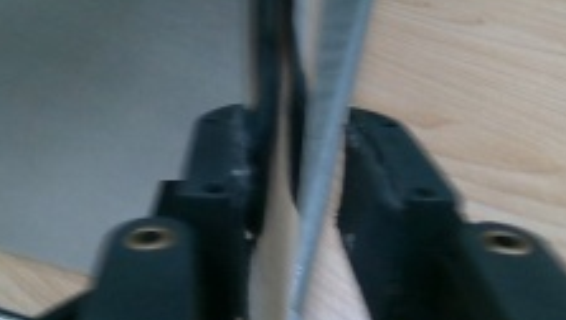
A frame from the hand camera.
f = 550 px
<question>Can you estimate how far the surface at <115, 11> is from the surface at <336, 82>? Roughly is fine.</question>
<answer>14 cm.</answer>
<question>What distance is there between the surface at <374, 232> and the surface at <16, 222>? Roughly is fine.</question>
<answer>17 cm.</answer>
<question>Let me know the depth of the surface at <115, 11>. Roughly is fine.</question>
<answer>32 cm.</answer>
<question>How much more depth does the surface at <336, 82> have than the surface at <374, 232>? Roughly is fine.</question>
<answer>20 cm.</answer>
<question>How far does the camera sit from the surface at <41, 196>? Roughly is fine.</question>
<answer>22 cm.</answer>
